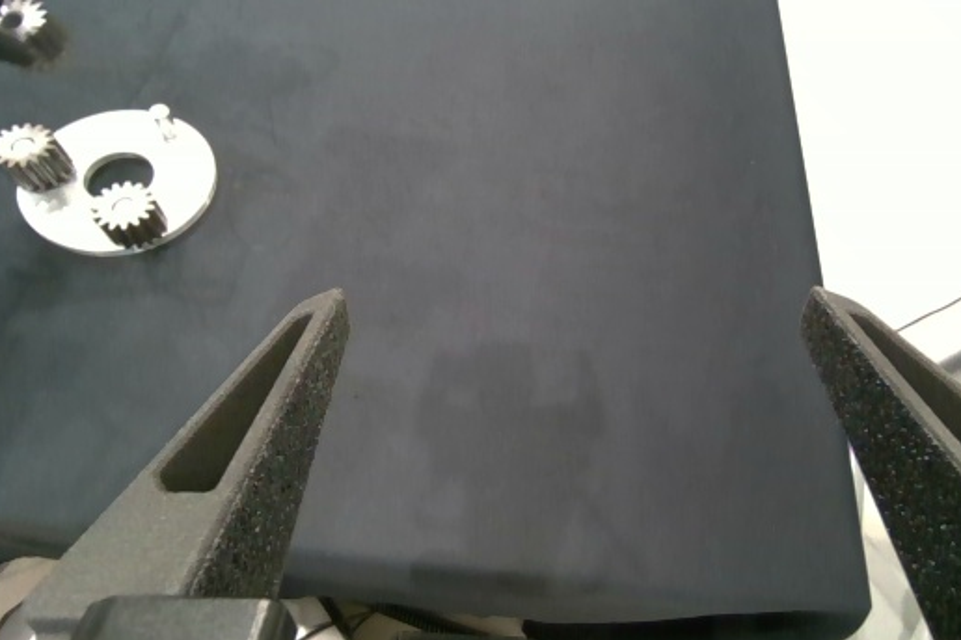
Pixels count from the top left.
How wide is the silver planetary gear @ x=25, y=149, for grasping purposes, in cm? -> 3.7 centimetres
